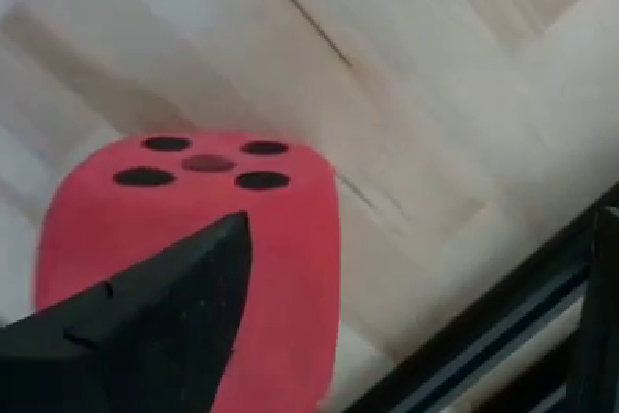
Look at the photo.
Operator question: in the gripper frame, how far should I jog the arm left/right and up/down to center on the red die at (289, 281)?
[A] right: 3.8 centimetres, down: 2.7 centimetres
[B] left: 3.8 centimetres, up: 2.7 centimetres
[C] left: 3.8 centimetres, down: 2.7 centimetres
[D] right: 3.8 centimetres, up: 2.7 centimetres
[C]

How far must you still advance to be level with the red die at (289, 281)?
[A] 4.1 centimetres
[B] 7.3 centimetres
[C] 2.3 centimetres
[C]

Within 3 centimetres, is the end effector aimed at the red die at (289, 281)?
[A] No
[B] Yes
[A]

